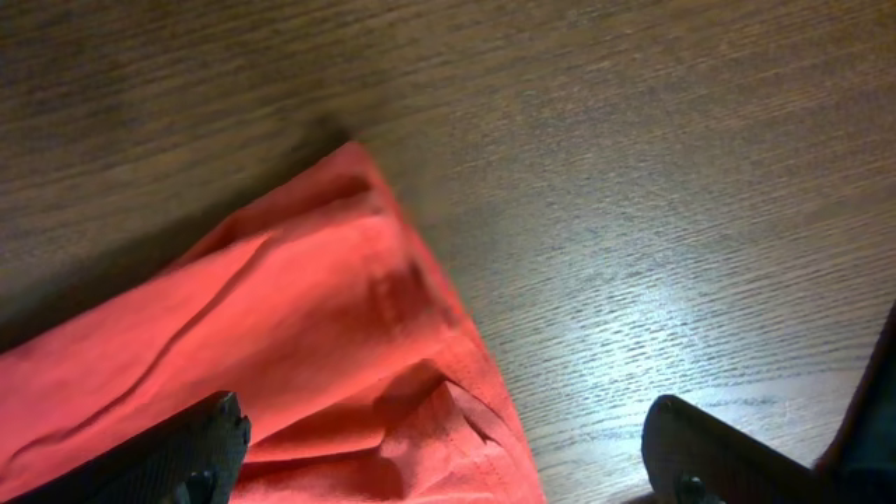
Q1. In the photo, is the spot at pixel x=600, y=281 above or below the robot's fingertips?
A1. above

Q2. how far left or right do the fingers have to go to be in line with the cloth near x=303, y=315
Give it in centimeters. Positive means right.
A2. -5.3

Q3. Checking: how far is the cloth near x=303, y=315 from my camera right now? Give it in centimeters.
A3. 16.9

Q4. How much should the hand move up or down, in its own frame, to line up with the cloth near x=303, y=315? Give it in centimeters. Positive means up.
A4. -2.1

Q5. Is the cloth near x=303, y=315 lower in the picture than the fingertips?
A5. no

